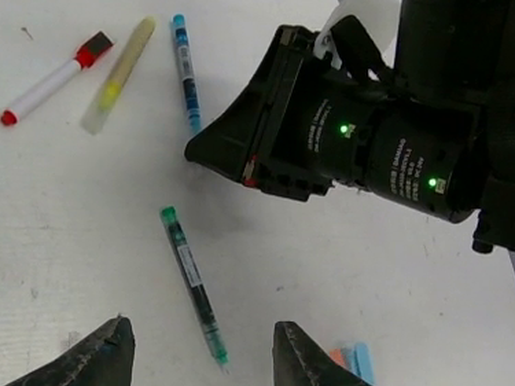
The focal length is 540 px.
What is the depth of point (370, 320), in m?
0.487
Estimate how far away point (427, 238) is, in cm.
58.0
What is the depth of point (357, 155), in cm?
29.2
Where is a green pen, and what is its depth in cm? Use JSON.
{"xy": [192, 283], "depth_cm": 37.4}
